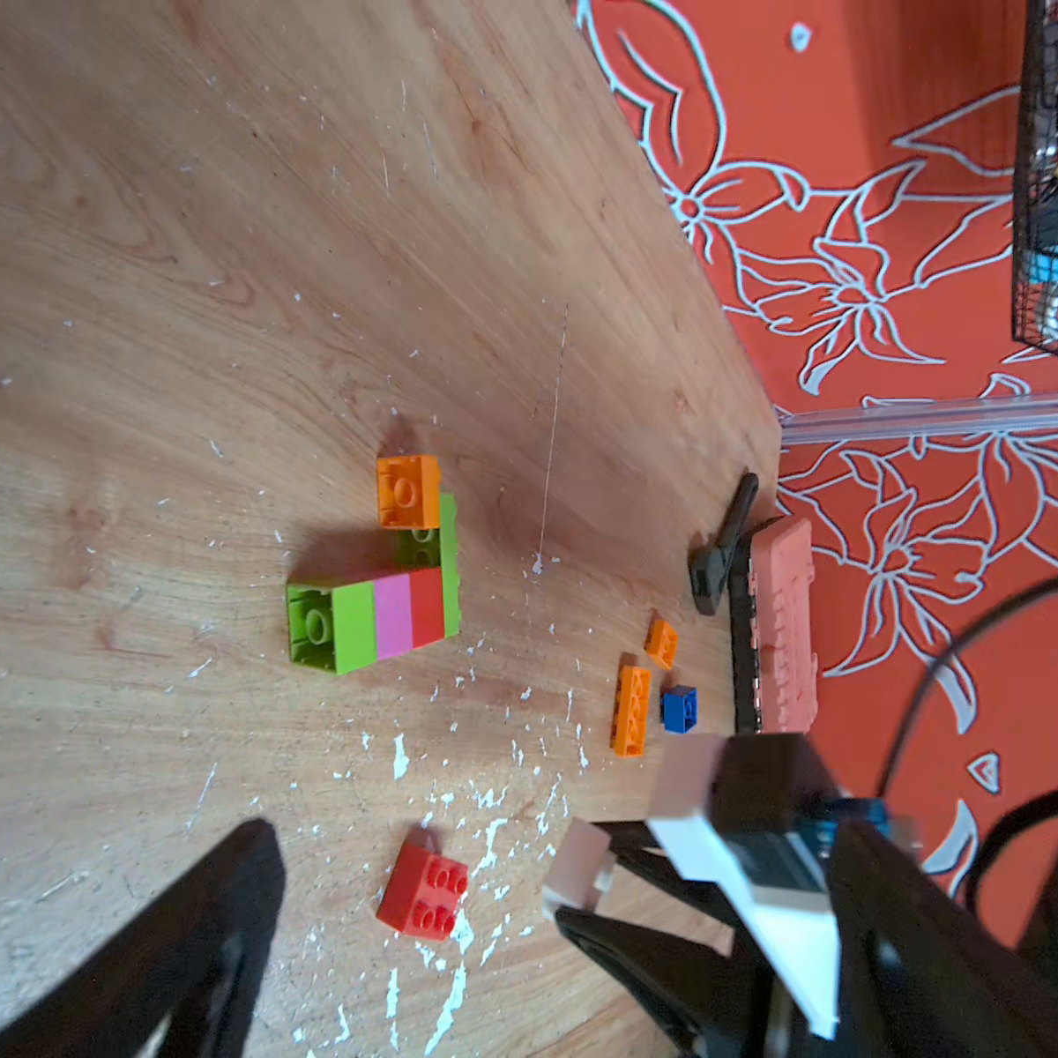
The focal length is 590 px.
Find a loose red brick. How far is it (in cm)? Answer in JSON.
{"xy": [426, 890], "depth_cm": 28.1}
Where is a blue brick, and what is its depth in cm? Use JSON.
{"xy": [681, 707], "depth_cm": 52.9}
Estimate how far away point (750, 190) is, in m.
0.586
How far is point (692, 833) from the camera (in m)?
0.188
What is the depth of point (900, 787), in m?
0.759
